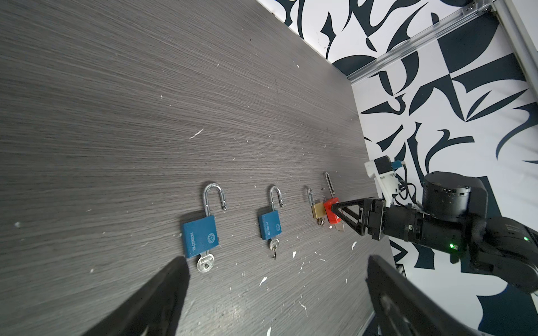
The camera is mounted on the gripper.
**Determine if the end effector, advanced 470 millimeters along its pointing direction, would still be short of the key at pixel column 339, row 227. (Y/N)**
N

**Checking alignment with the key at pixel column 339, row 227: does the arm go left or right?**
From what I can see, right.

